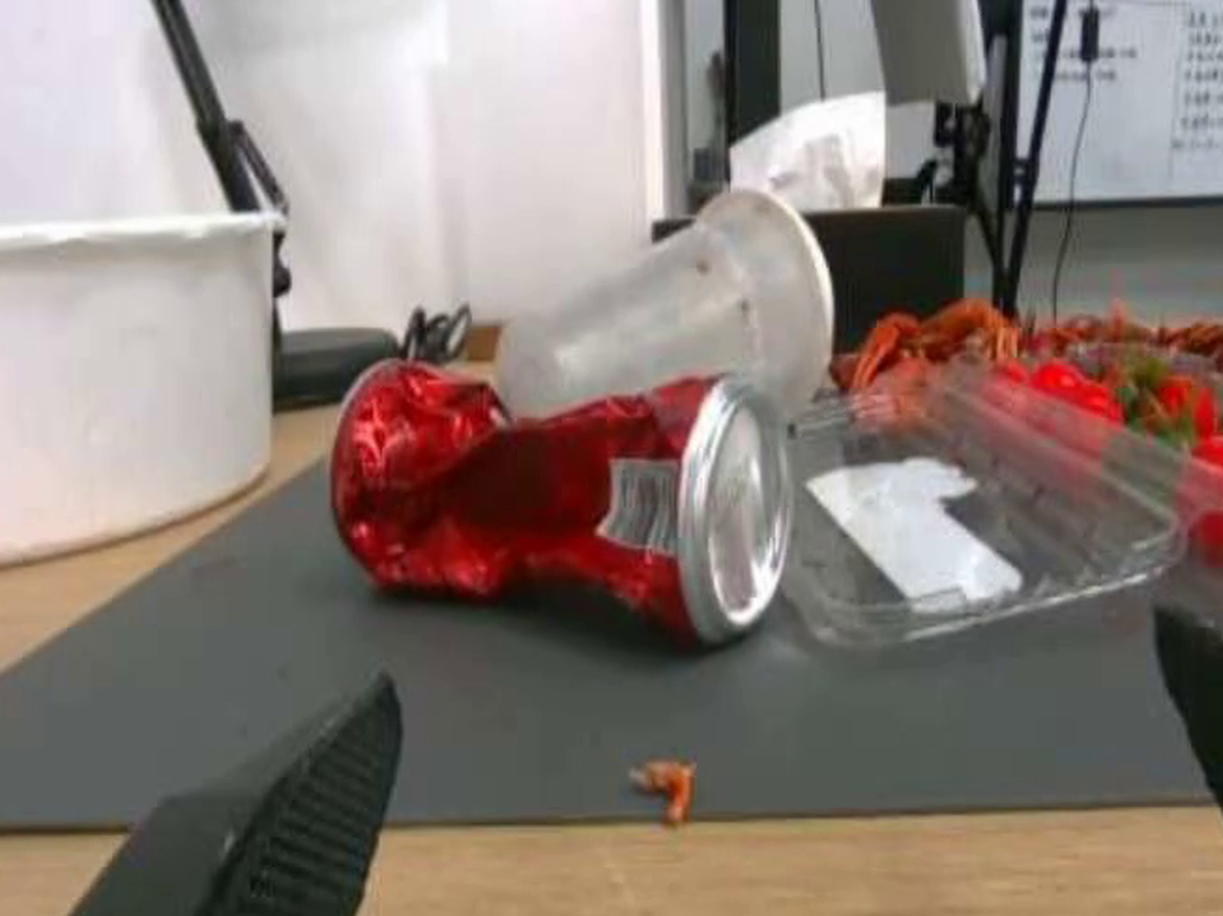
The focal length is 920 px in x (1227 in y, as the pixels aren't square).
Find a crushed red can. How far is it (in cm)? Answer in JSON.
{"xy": [650, 495], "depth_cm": 23.9}
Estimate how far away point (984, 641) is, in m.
0.238
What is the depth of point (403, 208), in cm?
75.1
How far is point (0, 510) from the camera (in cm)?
33.0
